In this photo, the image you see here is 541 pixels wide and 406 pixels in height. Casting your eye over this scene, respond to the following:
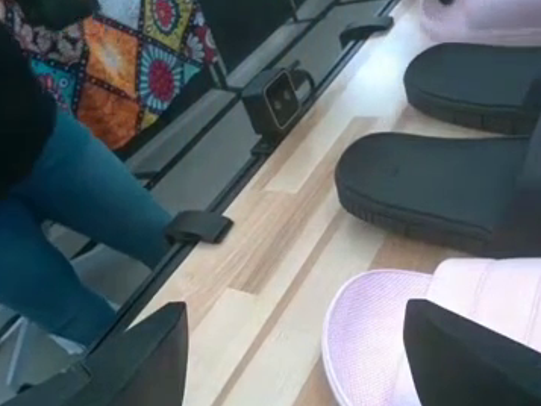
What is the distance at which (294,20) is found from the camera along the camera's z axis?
3.545m

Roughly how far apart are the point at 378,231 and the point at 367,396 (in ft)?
0.434

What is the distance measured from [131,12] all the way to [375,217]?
7.324ft

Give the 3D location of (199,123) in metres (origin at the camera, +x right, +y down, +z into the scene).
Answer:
(-0.392, -0.431, 2.707)

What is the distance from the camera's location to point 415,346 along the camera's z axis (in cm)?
10.0

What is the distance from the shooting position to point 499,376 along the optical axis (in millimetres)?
73

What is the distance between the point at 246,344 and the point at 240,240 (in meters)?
0.100

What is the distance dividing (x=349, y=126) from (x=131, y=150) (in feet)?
6.749

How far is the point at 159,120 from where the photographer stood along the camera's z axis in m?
2.495

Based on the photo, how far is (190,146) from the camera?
2525 mm

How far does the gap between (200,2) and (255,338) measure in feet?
8.798

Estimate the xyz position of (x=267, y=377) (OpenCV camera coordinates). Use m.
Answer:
(-0.002, 0.098, 0.270)

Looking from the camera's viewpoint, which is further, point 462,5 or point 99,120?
point 99,120

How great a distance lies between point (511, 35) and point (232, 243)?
0.286 m

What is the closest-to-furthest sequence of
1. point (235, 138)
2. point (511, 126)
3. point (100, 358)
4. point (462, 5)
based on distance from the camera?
point (100, 358) < point (511, 126) < point (462, 5) < point (235, 138)

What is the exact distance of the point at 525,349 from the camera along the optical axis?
0.262ft

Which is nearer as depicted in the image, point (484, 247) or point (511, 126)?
point (484, 247)

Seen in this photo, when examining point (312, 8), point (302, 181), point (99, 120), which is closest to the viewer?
point (302, 181)

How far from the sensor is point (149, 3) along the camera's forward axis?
2.341 metres

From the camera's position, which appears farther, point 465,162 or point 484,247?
point 465,162

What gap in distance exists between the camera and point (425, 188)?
311mm

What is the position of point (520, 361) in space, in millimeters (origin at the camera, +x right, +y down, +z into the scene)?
(38, 24, 75)

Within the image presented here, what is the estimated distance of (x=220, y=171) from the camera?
87.31 inches
